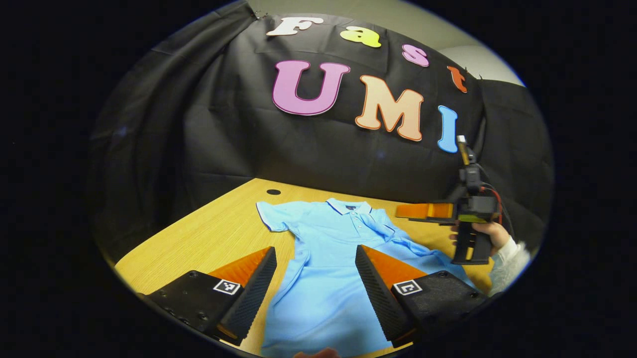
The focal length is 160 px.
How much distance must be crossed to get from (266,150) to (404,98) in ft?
2.20

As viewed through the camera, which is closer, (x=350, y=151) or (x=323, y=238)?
(x=323, y=238)

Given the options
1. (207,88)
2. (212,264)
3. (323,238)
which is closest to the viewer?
(212,264)

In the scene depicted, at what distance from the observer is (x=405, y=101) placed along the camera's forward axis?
1.804 feet

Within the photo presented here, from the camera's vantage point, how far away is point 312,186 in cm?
68.4

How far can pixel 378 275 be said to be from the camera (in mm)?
85

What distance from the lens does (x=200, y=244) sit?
20.9 centimetres

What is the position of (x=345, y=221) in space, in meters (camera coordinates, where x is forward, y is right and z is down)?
(0.437, 0.075, 0.123)

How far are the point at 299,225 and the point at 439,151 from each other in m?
0.73

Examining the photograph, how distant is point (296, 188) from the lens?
651 millimetres

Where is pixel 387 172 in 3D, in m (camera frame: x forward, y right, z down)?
(0.647, 0.299, -0.050)

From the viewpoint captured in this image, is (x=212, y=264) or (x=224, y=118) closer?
(x=212, y=264)

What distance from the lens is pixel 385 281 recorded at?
0.247 feet

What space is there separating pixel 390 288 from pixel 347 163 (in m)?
0.60

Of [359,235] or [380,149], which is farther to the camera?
[380,149]

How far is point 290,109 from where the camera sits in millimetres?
570

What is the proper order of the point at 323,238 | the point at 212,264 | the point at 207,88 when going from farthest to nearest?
the point at 207,88, the point at 323,238, the point at 212,264

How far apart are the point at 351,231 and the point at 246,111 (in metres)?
0.65

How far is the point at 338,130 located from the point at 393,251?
1.705ft

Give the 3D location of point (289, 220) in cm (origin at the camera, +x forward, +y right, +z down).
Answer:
(38.8, -7.4, 10.6)

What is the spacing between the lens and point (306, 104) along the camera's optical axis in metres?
0.56

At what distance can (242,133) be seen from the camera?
1.966 feet

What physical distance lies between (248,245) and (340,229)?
0.735 ft
